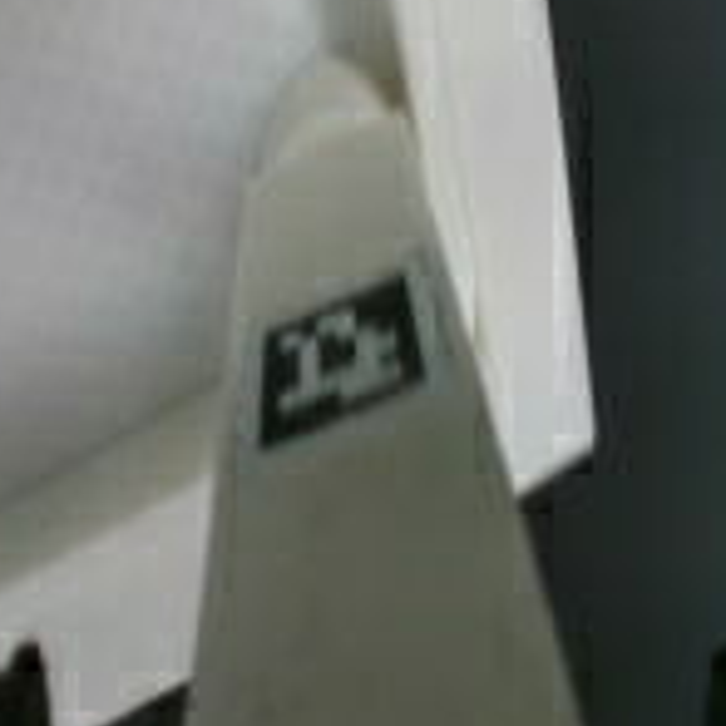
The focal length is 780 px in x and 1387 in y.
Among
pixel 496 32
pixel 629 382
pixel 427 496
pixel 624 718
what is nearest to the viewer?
pixel 427 496

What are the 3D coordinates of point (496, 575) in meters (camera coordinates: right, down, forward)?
(0.012, 0.011, 0.074)

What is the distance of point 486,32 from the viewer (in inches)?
6.11

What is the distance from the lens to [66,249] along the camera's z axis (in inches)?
7.11

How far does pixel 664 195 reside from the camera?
200 millimetres

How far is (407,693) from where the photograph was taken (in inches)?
2.69

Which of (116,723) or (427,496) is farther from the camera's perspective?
(116,723)

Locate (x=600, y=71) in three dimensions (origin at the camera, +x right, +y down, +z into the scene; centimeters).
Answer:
(5.7, -3.9, 19.0)

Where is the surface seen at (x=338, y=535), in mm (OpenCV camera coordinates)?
(-3, 10, 82)

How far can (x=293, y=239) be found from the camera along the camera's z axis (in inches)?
5.11

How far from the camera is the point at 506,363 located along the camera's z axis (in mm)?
173

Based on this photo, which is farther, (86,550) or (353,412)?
(86,550)

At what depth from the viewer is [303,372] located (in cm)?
10.4

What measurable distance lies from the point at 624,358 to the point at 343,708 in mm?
158

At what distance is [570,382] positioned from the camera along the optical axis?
0.579ft

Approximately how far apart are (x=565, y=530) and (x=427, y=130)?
0.09m

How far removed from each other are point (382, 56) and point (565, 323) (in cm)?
5.3

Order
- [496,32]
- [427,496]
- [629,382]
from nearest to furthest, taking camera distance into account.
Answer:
1. [427,496]
2. [496,32]
3. [629,382]

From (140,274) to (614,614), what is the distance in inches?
5.62

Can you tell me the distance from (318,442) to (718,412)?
0.16 m

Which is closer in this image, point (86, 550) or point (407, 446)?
point (407, 446)

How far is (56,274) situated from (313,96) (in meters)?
0.07

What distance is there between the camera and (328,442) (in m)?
0.09
